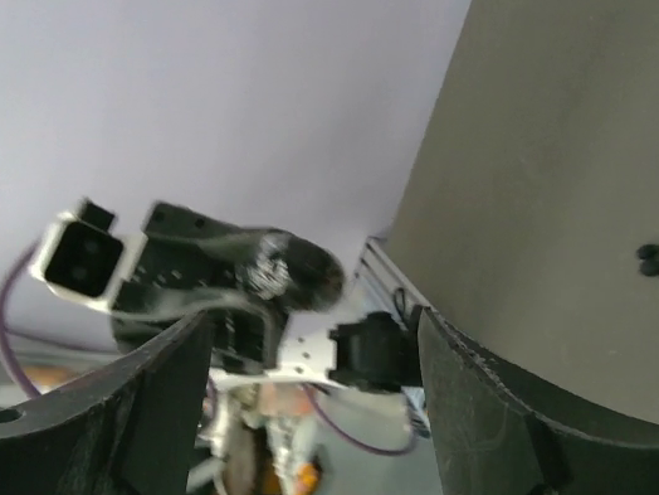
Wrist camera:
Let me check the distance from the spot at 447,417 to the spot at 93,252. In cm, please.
25.6 cm
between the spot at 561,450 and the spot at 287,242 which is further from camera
The spot at 287,242
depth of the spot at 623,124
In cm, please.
44.3 cm
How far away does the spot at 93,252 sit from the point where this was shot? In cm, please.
30.1 cm
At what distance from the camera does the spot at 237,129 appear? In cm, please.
73.2 cm
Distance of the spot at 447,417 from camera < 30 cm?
Yep
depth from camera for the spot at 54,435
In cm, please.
6.2 cm
